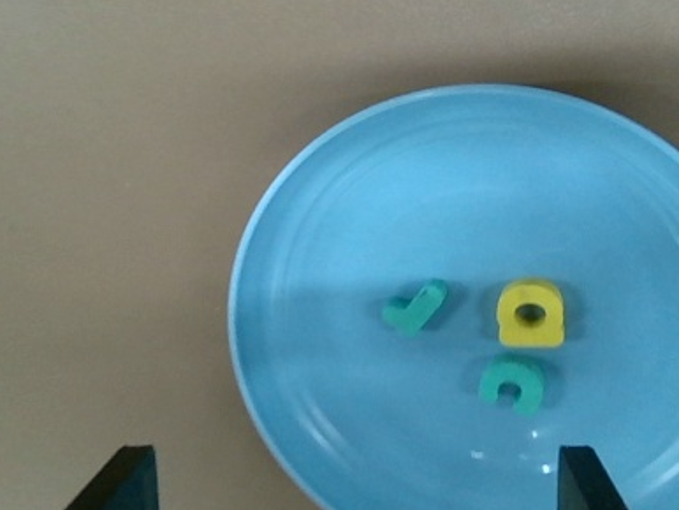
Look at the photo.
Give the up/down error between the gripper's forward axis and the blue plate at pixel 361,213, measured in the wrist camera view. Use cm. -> Nudge it 5.0 centimetres up.
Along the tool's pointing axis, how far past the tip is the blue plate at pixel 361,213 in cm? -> 9.6 centimetres or so.
